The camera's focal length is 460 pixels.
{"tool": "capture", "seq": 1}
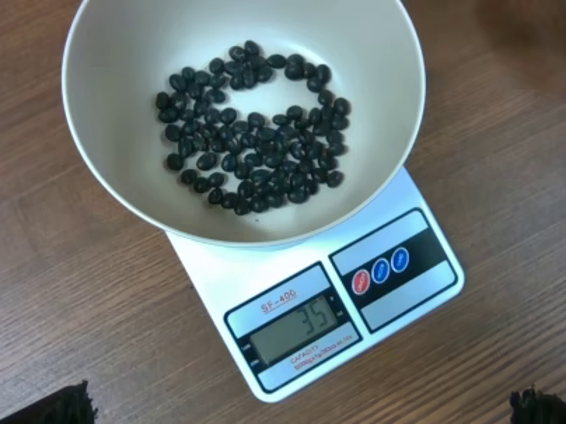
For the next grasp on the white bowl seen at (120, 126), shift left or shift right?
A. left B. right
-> A
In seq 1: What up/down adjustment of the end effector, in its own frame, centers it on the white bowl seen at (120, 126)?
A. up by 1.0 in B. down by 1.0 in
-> A
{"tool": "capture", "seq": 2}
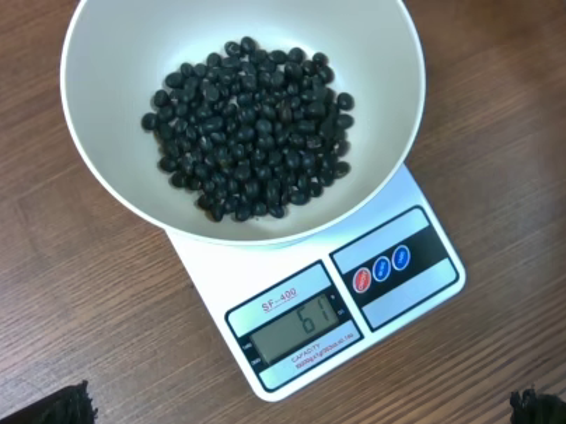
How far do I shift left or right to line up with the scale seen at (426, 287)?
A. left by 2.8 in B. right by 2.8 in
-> B
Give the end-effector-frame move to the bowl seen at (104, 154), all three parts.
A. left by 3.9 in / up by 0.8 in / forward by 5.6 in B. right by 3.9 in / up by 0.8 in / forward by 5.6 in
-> A
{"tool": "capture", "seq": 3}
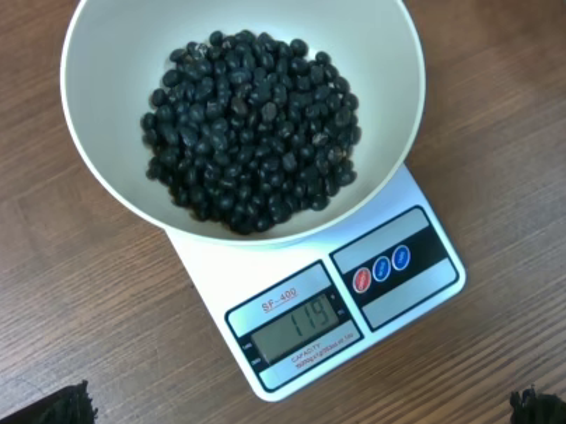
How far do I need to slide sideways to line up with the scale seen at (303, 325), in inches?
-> Left by 0.3 in
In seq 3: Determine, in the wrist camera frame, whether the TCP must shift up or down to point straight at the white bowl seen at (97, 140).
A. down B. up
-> B
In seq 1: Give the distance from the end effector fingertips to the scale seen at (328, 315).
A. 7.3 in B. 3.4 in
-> A
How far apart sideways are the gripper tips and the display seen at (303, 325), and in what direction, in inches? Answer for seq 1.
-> Left by 0.3 in
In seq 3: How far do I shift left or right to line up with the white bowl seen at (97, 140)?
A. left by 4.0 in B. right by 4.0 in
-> A
